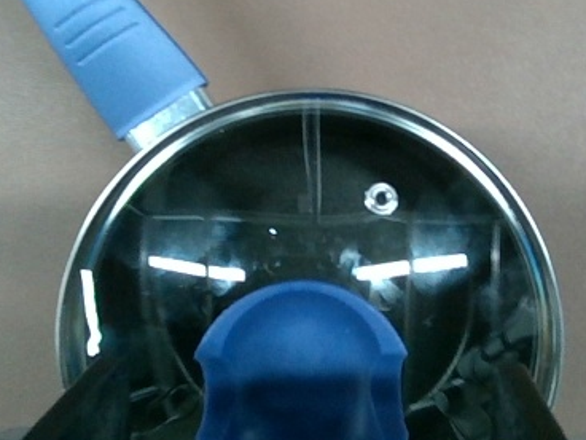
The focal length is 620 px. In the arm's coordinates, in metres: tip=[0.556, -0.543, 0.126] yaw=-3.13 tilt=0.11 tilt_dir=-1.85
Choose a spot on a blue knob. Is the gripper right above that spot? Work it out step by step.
Blue knob: pixel (298, 397)
Going straight down, the gripper lands at: (311, 398)
Offset right in the picture: about -0.003 m
Offset up in the picture: about 0.000 m
Picture right, in the arm's axes = (cos(yaw), sin(yaw)) = (cos(-3.13), sin(-3.13)) = (-1.000, -0.012)
Picture up, in the arm's axes = (-sin(yaw), cos(yaw)) = (0.012, -1.000)
Move = offset right * picture right + offset up * picture up = -0.003 * (-1.000, -0.012) + 0.000 * (0.012, -1.000) = (0.003, 0.000) m
Goal = tip + move = (0.556, -0.543) + (0.003, 0.000) = (0.559, -0.543) m
Distance to move = sqrt(0.003^2 + 0.000^2) = 0.003 m
Lined up (within 0.02 m)? 0.003 < 0.02, so yes
